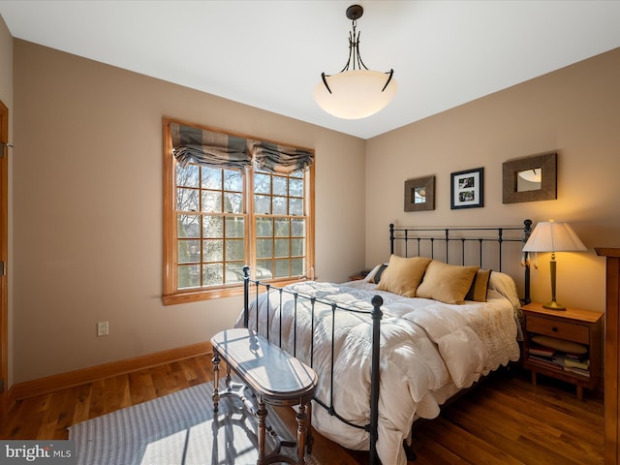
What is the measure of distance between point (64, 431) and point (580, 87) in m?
4.57

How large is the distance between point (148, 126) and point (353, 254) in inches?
115

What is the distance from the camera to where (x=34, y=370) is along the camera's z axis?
2.26m

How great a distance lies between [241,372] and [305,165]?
8.77ft

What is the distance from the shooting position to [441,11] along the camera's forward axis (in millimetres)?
1913

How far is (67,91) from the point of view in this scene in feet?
7.80

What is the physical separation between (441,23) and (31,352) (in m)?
3.85

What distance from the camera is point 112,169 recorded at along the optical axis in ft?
8.41

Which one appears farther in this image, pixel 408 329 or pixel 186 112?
pixel 186 112

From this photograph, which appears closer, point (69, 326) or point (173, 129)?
point (69, 326)

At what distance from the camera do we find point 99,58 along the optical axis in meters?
2.46

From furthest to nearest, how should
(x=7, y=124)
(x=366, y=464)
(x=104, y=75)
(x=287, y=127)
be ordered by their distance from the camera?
(x=287, y=127), (x=104, y=75), (x=7, y=124), (x=366, y=464)

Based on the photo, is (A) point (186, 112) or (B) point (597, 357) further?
(A) point (186, 112)

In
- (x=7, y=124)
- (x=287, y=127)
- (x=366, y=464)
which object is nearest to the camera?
(x=366, y=464)

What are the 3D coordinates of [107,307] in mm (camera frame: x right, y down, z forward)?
(-1750, 647, 2535)

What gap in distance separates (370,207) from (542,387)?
2747mm

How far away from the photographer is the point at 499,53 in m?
2.36

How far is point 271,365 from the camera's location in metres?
1.65

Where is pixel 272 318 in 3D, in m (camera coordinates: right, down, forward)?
(-0.29, 0.66, 2.27)

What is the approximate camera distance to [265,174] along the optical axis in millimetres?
3498

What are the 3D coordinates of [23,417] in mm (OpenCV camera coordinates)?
(-1906, 1229, 1958)

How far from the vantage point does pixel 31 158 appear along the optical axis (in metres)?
2.24

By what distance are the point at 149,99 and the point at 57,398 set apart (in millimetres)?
2565
